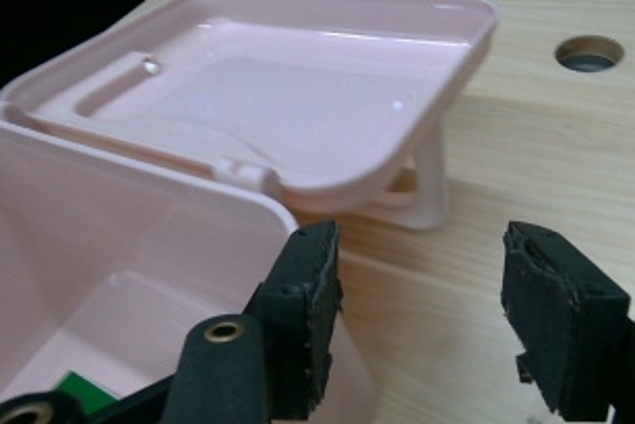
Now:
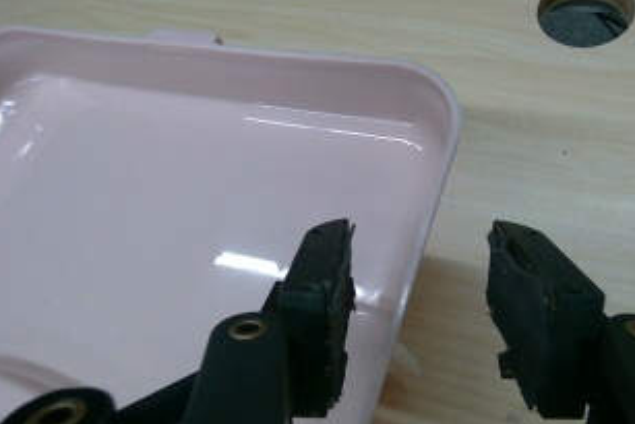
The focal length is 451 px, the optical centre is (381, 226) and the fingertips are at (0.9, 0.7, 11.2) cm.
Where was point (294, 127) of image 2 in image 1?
[380, 41]
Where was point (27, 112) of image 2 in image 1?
[208, 42]
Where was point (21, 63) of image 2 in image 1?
[216, 9]
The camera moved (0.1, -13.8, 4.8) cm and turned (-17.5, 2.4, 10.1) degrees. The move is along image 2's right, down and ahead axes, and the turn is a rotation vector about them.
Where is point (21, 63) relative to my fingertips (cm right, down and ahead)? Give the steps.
Same point in image 1: (216, 9)
Lens distortion: small
Corrected for the turn = (216, 9) rotated by (17.5, -2.4, -10.1) degrees = (96, -157)
Disparity in y = -157 − 63 = -220 px
Pixels from centre = -157 − 226 = -383 px
Depth = (focal length × move down − pixels from centre × move ahead) / disparity = (451 × (-13.8) − (-383) × 4.8) / (-220) = (-6223.8 − (-1838.4)) / (-220) = -4385.4 / (-220) = 19.9 cm
Right of the camera ≈ -16.1 cm
Down from the camera ≈ -7.3 cm
From the fingertips = (right, down, depth) − fingertips = (-16.1, -7.3, 19.9) − (0.9, 0.7, 11.2) = (-17.0, -8.0, 8.7) cm
If I closed now, would that point be between the fingertips? no
